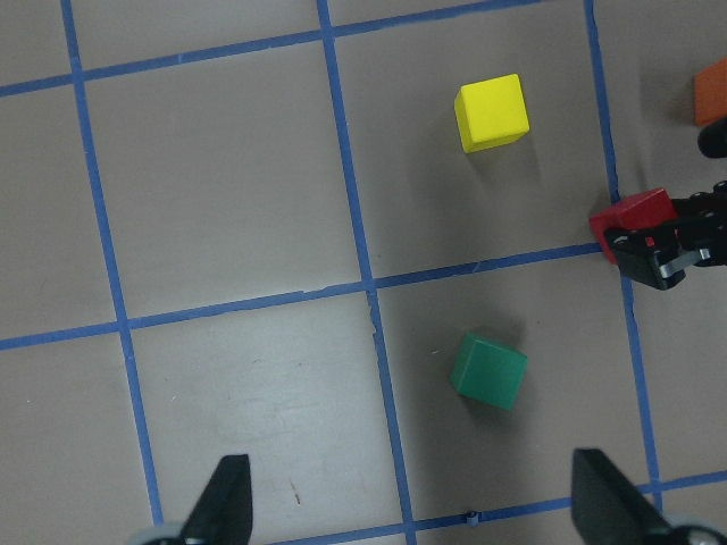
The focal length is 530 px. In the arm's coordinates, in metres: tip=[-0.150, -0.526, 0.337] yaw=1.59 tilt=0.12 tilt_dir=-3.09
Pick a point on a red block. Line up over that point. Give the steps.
Red block: pixel (642, 210)
Where the gripper would land: (384, 336)
Offset right in the image ~ 0.218 m
Offset up in the image ~ 0.107 m
Image right, in the arm's axes = (cos(yaw), sin(yaw)) = (cos(1.59), sin(1.59)) = (-0.019, 1.000)
Image up, in the arm's axes = (-sin(yaw), cos(yaw)) = (-1.000, -0.019)
Move = offset right * image right + offset up * image up = 0.218 * (-0.019, 1.000) + 0.107 * (-1.000, -0.019) = (-0.111, 0.216) m
New position = tip + move = (-0.150, -0.526) + (-0.111, 0.216) = (-0.261, -0.310) m
Distance to move = sqrt((-0.111)**2 + 0.216**2) = 0.243 m
Lined up already (within 0.02 m)? 0.243 >= 0.02, so no
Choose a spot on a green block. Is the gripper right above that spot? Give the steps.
Green block: pixel (489, 371)
Where the gripper would land: (384, 336)
Offset right in the image ~ 0.088 m
Offset up in the image ~ -0.027 m
Image right, in the arm's axes = (cos(yaw), sin(yaw)) = (cos(1.59), sin(1.59)) = (-0.019, 1.000)
Image up, in the arm's axes = (-sin(yaw), cos(yaw)) = (-1.000, -0.019)
Move = offset right * image right + offset up * image up = 0.088 * (-0.019, 1.000) + (-0.027) * (-1.000, -0.019) = (0.025, 0.089) m
New position = tip + move = (-0.150, -0.526) + (0.025, 0.089) = (-0.125, -0.437) m
Distance to move = sqrt(0.025**2 + 0.089**2) = 0.092 m
Lined up (within 0.02 m)? 0.092 >= 0.02, so no
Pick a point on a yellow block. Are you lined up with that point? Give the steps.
Yellow block: pixel (491, 110)
Where the gripper would land: (384, 336)
Offset right in the image ~ 0.093 m
Offset up in the image ~ 0.194 m
Image right, in the arm's axes = (cos(yaw), sin(yaw)) = (cos(1.59), sin(1.59)) = (-0.019, 1.000)
Image up, in the arm's axes = (-sin(yaw), cos(yaw)) = (-1.000, -0.019)
Move = offset right * image right + offset up * image up = 0.093 * (-0.019, 1.000) + 0.194 * (-1.000, -0.019) = (-0.196, 0.089) m
New position = tip + move = (-0.150, -0.526) + (-0.196, 0.089) = (-0.346, -0.437) m
Distance to move = sqrt((-0.196)**2 + 0.089**2) = 0.215 m
Lined up (within 0.02 m)? 0.215 >= 0.02, so no
